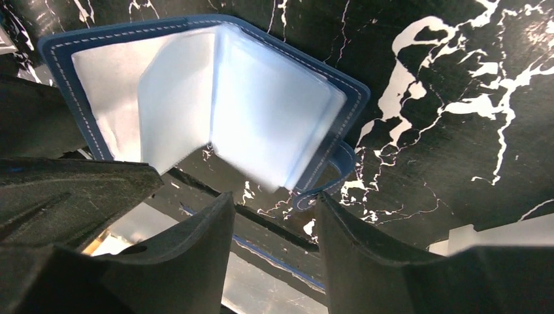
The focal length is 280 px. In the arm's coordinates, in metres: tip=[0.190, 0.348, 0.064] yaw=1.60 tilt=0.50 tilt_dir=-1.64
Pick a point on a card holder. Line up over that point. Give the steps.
Card holder: pixel (176, 84)
Where the gripper would land: (306, 146)
Gap right in the image ≈ -0.069 m
Gap up in the image ≈ 0.037 m
Image right, in the arm's axes = (cos(yaw), sin(yaw)) = (cos(1.60), sin(1.60)) = (-0.029, 1.000)
Image up, in the arm's axes = (-sin(yaw), cos(yaw)) = (-1.000, -0.029)
Move = gap right · image right + gap up · image up = -0.069 · (-0.029, 1.000) + 0.037 · (-1.000, -0.029) = (-0.035, -0.070) m
Target = tip + move = (0.190, 0.348) + (-0.035, -0.070) = (0.155, 0.278) m
Distance to move = √((-0.035)² + (-0.070)²) = 0.078 m
Lined up already (within 0.02 m)? 0.078 ≥ 0.02, so no
